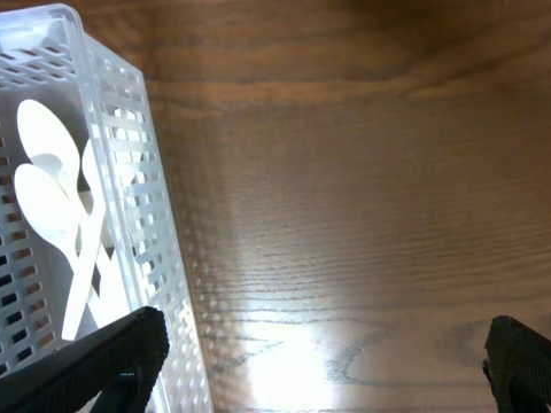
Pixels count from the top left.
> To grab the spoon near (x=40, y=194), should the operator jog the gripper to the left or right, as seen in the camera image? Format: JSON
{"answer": "left"}
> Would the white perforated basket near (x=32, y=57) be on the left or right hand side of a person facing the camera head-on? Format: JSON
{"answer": "right"}
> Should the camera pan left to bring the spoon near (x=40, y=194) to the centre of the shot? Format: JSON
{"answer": "yes"}
